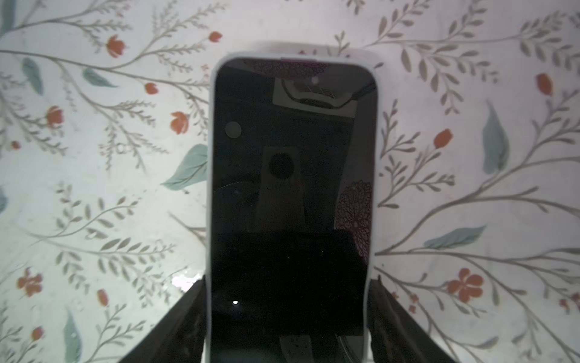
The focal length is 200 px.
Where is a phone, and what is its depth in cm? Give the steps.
Location: (293, 127)
Opposite edges: (208, 207), (371, 214)
Apparent span = √((371 - 208)² + (214 - 207)²) = 163 px
Actual span ≈ 8.0 cm
Distance = focal length × actual span / apparent span = 200 × 8.0 / 163 = 9.8 cm
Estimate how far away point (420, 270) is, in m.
0.106
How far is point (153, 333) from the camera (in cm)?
6.7
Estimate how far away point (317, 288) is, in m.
0.098
